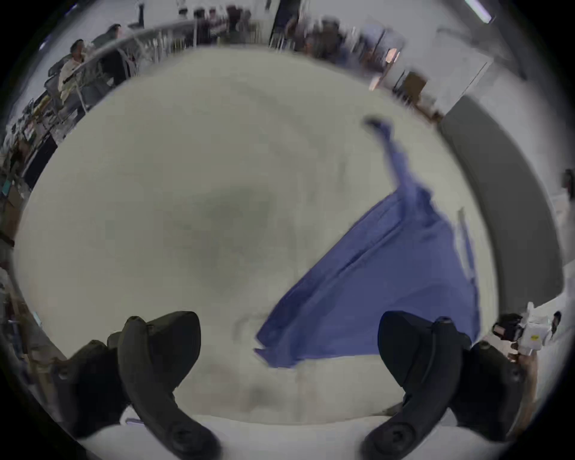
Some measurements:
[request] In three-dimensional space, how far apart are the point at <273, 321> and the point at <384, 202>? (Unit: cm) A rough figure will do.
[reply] They're about 29 cm apart.
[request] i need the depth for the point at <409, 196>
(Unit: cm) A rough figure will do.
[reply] It's about 35 cm away.
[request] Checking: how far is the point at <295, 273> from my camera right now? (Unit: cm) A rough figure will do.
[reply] I'd say 21 cm.
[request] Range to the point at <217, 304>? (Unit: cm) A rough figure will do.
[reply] Close to 17 cm.
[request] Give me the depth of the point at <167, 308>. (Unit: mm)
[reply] The depth is 154 mm.
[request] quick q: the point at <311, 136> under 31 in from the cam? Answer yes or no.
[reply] yes
